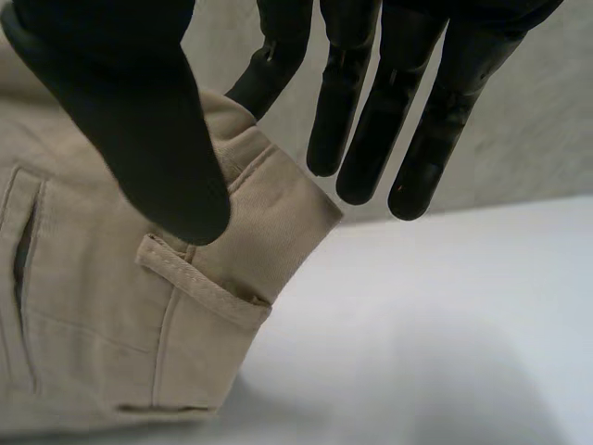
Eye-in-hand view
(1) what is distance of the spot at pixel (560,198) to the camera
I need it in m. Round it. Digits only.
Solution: 0.62
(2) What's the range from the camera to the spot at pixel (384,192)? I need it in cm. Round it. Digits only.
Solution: 68
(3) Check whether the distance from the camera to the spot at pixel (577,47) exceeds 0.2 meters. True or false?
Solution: True.
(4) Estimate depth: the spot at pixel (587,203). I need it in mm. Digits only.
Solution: 581
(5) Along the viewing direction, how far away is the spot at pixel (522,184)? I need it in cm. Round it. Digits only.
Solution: 62
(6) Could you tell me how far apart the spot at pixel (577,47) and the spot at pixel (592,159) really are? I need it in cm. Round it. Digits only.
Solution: 18
